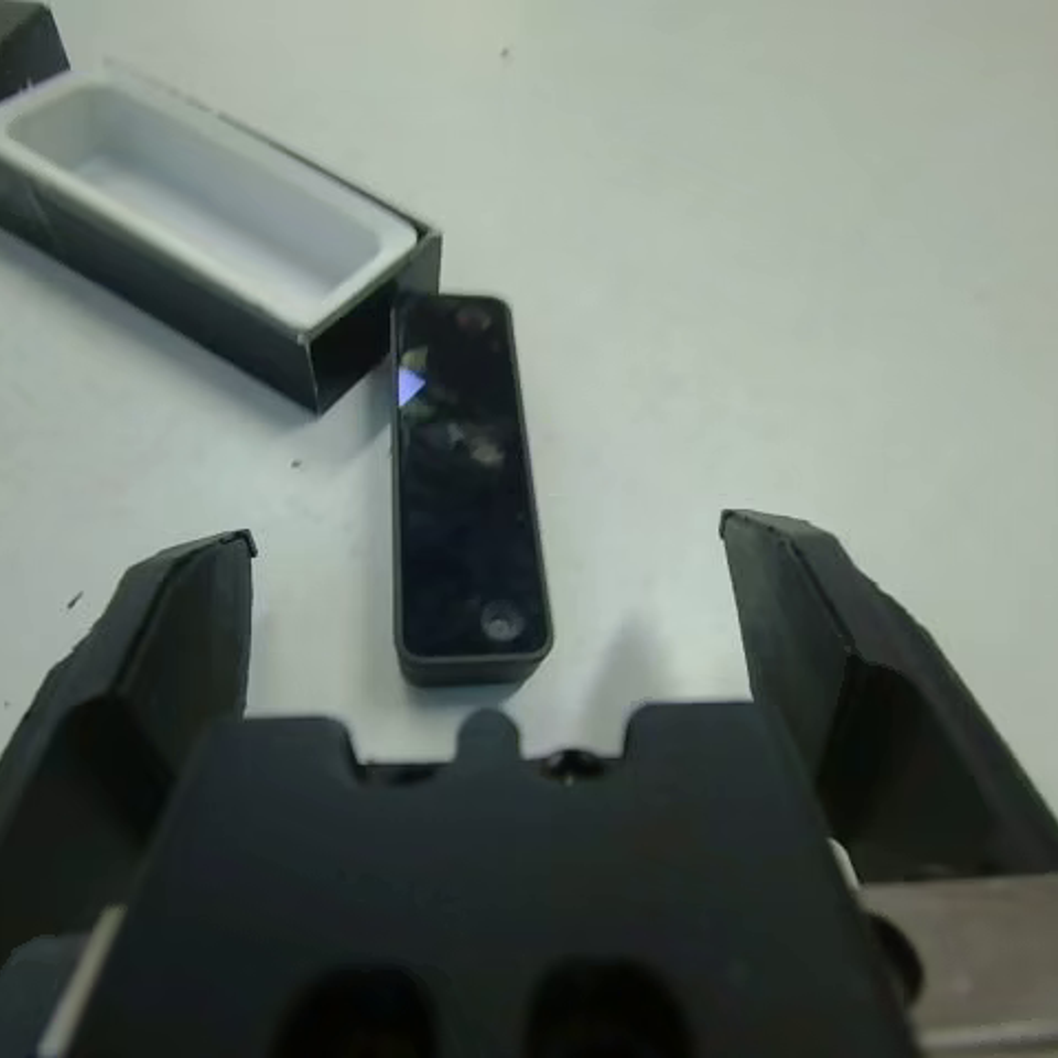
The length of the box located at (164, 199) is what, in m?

Approx. 0.102 m.

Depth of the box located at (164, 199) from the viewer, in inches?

Approx. 6.4 in.

